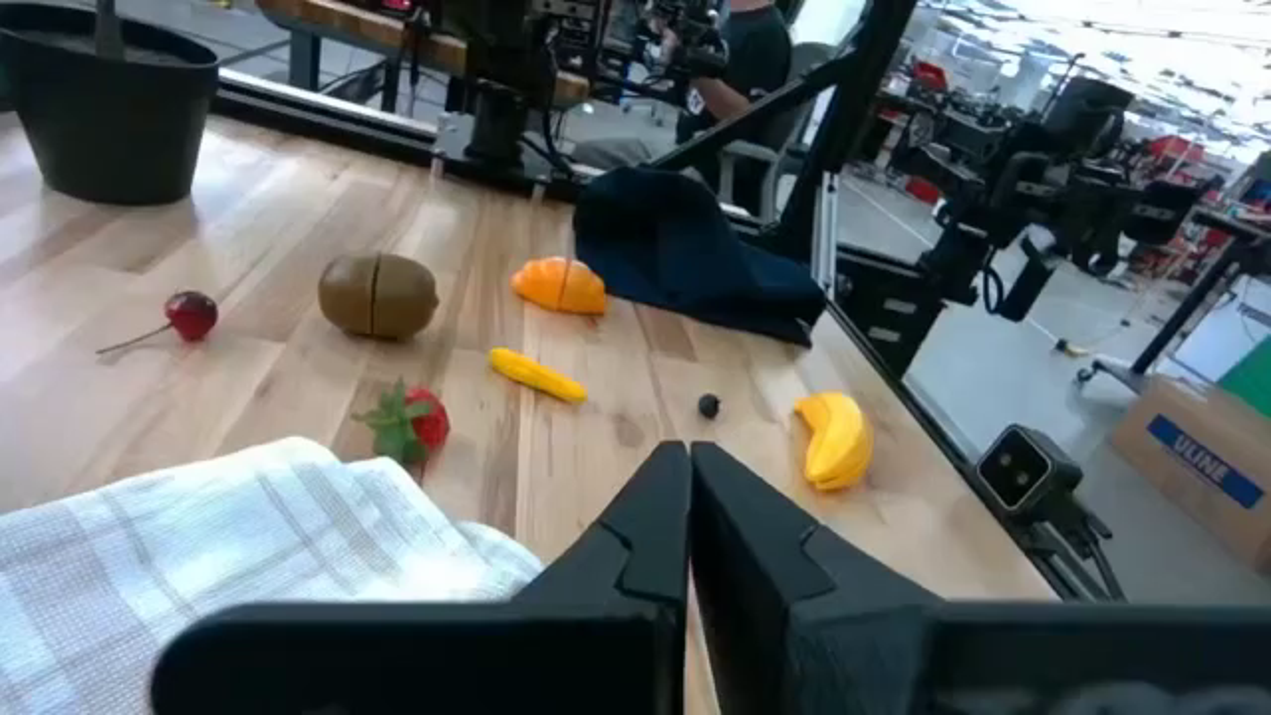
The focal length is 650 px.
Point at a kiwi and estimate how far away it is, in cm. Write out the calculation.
Pixel: (378, 288)
Edge pixels: (318, 286), (436, 303)
Apparent size = sqrt((436 - 318)^2 + (303 - 286)^2) = 119 px
Actual size ≈ 6.7 cm
Depth = focal length * actual size / apparent size = 650 * 6.7 / 119 = 36.6 cm
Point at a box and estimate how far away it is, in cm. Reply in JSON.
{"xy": [1194, 435], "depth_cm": 276.8}
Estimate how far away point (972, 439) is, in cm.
265.7
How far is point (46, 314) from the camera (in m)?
0.319
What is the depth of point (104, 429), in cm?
27.0
